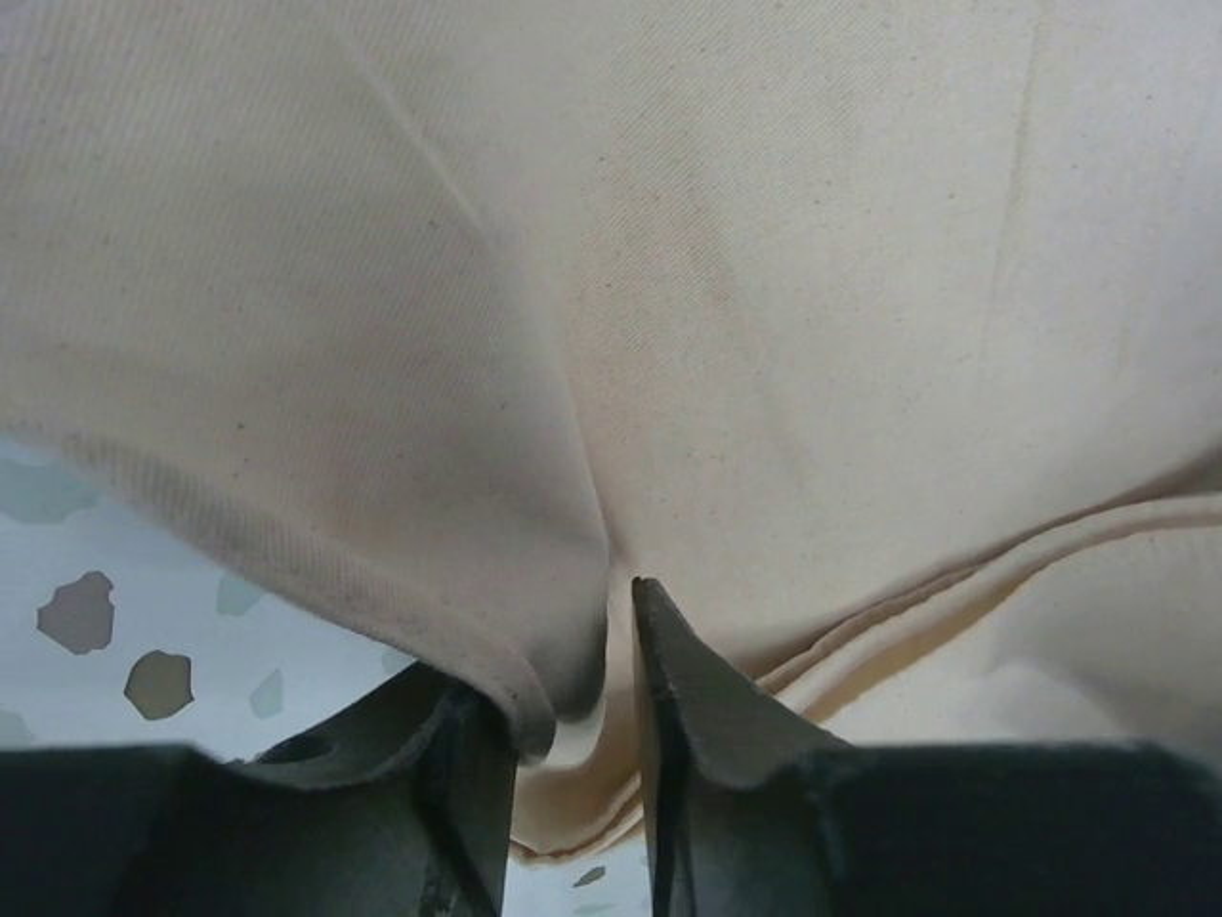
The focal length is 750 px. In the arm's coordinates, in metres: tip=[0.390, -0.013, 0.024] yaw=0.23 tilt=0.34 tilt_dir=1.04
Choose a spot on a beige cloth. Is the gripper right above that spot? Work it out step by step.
Beige cloth: at (447, 306)
Spot straight below the gripper: (573, 559)
Error right in the picture ~ -0.019 m
Error up in the picture ~ 0.059 m
Picture right, in the arm's axes = (cos(yaw), sin(yaw)) = (cos(0.23), sin(0.23)) = (0.974, 0.228)
Picture up, in the arm's axes = (-sin(yaw), cos(yaw)) = (-0.228, 0.974)
Move = error right * picture right + error up * picture up = -0.019 * (0.974, 0.228) + 0.059 * (-0.228, 0.974) = (-0.032, 0.053) m
New position = tip + move = (0.390, -0.013) + (-0.032, 0.053) = (0.358, 0.040) m
Length of the move = sqrt((-0.032)**2 + 0.053**2) = 0.062 m
Lined up (within 0.02 m)? 0.062 >= 0.02, so no
